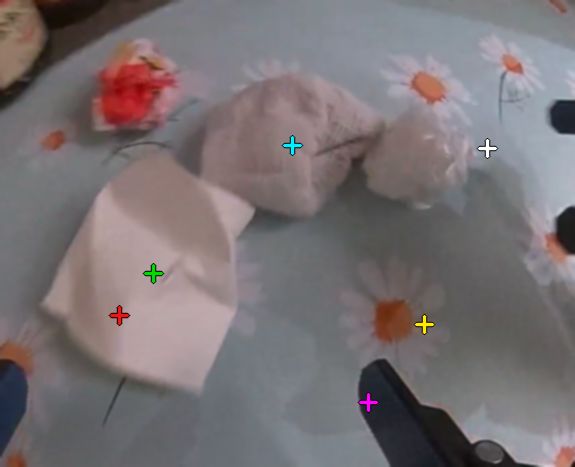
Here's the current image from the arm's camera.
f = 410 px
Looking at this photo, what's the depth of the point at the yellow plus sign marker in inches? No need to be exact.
8
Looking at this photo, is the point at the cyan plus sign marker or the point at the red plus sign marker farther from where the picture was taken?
point at the cyan plus sign marker
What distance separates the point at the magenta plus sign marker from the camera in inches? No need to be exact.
4
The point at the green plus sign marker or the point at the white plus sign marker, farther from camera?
point at the white plus sign marker
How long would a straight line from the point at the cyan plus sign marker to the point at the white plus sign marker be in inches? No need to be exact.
6
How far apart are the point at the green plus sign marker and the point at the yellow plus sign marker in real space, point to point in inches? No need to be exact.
5
